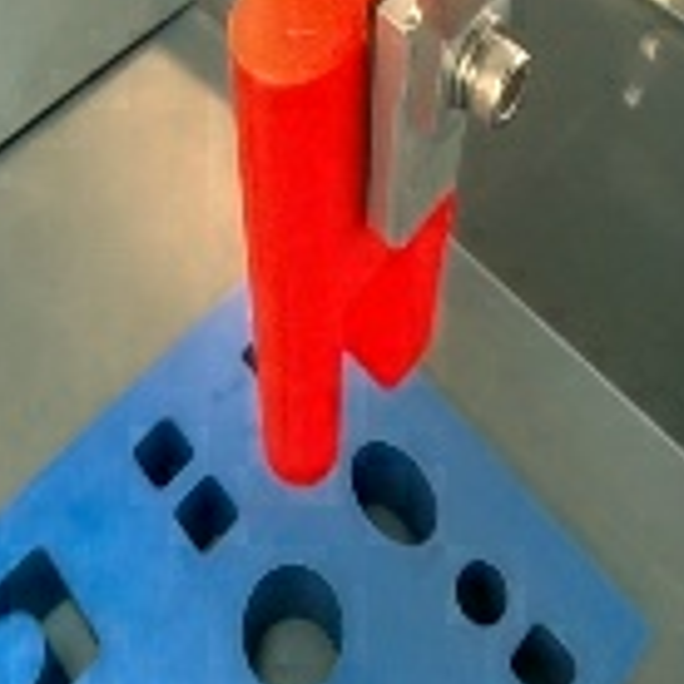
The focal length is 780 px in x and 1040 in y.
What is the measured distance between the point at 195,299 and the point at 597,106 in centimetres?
23.9

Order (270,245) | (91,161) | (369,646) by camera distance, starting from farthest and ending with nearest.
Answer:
1. (91,161)
2. (369,646)
3. (270,245)

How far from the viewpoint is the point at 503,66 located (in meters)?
0.12

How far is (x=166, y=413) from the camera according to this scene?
37.1 centimetres

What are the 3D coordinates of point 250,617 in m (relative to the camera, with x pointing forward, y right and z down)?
(0.346, -0.041, 0.092)

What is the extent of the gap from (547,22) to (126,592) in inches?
11.58

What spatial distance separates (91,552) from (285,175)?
9.99 inches

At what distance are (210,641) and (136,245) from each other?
0.22m

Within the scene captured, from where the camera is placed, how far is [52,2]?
1.698 ft

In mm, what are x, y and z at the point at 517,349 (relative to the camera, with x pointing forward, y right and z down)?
(456, 102, 3)

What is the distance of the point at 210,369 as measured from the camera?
383mm

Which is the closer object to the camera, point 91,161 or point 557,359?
point 557,359

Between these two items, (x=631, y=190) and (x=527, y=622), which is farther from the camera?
(x=631, y=190)

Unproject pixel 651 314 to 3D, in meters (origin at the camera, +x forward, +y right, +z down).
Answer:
(0.417, 0.165, -0.011)

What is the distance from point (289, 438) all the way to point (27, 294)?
33.4 centimetres

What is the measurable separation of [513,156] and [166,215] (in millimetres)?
216

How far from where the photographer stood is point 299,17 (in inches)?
4.74

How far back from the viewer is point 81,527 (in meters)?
0.34

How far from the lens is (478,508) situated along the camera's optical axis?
0.36 metres

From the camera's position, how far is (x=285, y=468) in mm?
190

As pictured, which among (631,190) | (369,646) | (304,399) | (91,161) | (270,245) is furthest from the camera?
(91,161)

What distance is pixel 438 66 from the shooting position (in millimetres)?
116

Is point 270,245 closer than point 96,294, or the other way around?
point 270,245
